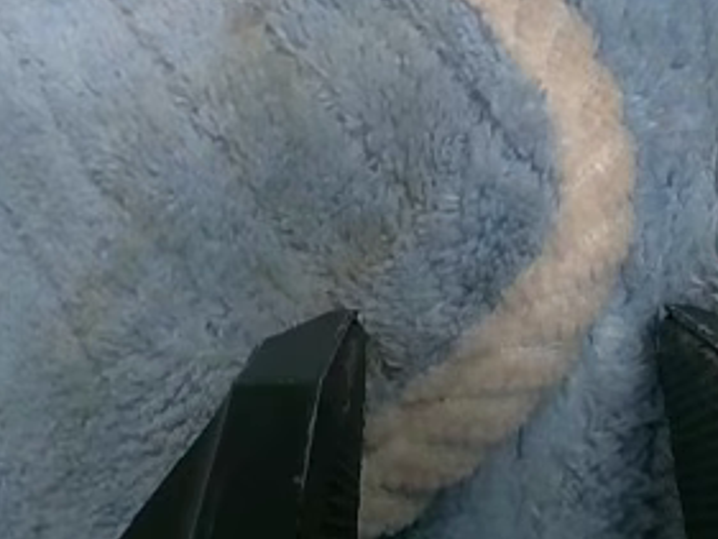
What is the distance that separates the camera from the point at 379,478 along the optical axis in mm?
97

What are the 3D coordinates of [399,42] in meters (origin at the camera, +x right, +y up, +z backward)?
(0.005, 0.025, -0.109)

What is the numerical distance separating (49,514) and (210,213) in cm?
3.6

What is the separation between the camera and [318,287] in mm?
105

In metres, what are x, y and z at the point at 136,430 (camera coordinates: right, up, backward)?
(-0.023, -0.017, -0.107)

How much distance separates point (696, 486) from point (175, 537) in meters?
0.047

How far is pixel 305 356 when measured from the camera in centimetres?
8.7

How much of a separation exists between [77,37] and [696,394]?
0.278ft

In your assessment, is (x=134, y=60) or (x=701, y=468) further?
(x=134, y=60)

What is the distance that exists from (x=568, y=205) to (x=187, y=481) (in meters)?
0.047

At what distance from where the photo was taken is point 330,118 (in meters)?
0.109

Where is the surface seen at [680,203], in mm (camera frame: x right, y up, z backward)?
(31, 6, -95)

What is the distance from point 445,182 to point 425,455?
2.8cm

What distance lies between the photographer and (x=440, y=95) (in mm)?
106

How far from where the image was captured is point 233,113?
11.4cm

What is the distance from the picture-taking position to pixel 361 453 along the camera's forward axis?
3.72 inches

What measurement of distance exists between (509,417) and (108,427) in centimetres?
4.2

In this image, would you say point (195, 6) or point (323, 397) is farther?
point (195, 6)

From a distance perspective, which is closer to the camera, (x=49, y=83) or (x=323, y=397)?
(x=323, y=397)

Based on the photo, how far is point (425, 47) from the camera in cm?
10.8

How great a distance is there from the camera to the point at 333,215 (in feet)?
0.350
